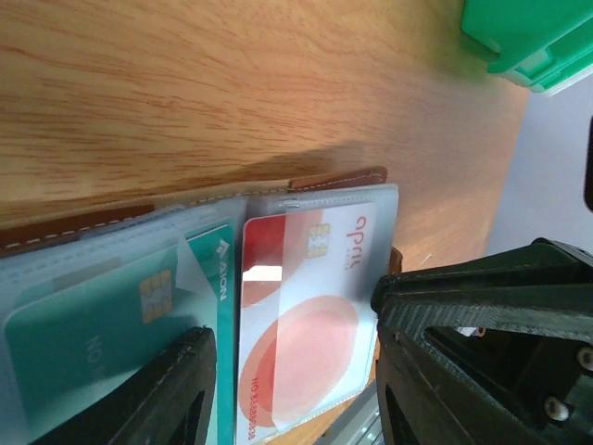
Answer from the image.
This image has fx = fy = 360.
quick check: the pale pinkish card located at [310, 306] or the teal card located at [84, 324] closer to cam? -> The teal card.
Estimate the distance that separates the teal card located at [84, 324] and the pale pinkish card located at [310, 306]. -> Approx. 7.3 cm.
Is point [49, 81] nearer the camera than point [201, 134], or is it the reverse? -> Point [49, 81].
